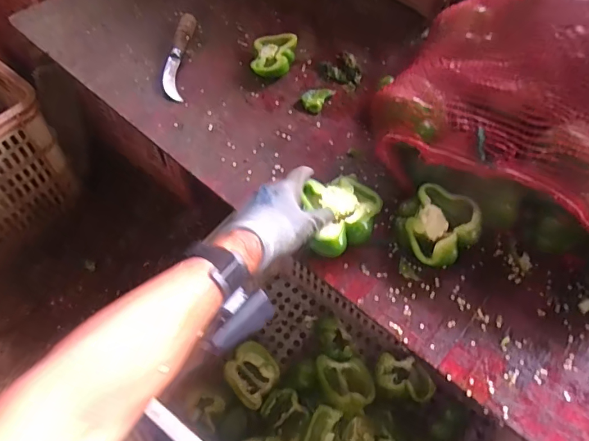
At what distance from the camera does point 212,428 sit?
0.72m

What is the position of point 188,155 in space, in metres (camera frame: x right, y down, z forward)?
(-0.147, -0.091, 0.622)

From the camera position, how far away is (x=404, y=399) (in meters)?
0.77

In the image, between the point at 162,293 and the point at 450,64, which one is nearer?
the point at 162,293

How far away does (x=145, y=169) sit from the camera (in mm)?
999

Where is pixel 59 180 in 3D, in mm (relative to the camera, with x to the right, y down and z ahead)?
(-514, -88, 982)

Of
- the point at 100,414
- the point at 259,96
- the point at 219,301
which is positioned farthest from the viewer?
the point at 259,96

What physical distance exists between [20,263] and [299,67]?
77.3 centimetres

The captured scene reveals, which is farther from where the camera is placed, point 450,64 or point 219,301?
point 450,64

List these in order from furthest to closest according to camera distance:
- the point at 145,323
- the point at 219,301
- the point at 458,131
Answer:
the point at 458,131, the point at 219,301, the point at 145,323

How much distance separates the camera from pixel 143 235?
42.24 inches

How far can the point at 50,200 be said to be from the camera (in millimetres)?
995

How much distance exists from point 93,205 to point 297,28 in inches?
24.22

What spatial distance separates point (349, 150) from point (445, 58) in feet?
0.59

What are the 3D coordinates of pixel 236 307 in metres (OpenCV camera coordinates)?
(-0.051, 0.077, 0.397)

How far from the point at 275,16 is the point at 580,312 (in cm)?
68.8

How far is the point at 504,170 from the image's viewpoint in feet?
1.55

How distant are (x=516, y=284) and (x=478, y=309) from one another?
2.61 inches

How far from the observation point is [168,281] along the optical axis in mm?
343

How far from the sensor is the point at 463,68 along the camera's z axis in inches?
19.97

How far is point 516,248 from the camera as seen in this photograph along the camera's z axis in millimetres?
563

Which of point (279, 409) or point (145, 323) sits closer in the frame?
point (145, 323)

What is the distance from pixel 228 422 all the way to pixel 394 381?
0.28m
